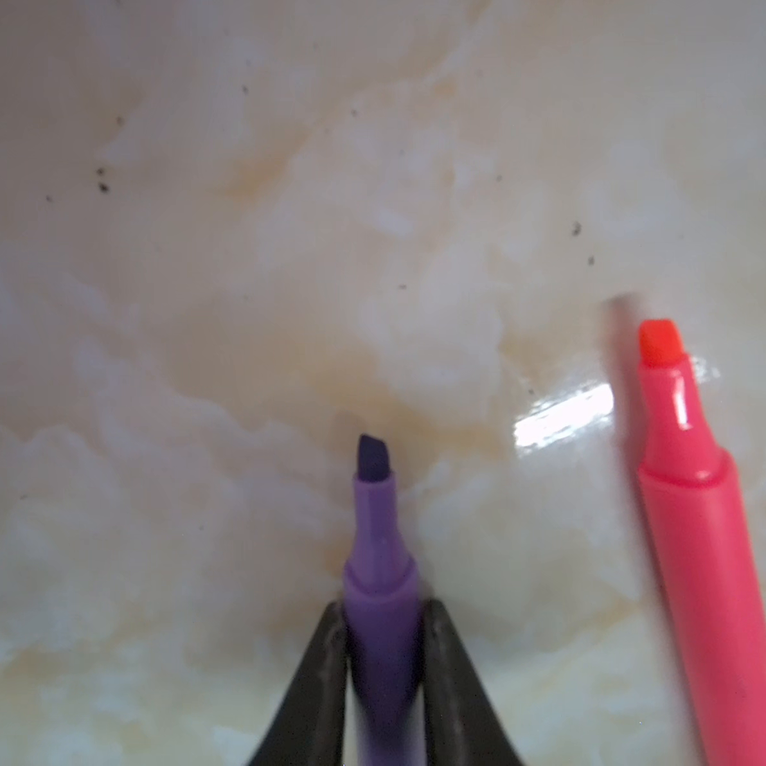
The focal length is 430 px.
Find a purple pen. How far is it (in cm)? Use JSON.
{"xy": [382, 574], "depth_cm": 7.8}
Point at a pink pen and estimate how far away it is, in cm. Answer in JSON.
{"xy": [687, 472], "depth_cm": 7.0}
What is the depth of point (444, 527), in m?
0.082
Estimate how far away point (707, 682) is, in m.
0.082
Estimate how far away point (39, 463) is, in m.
0.083
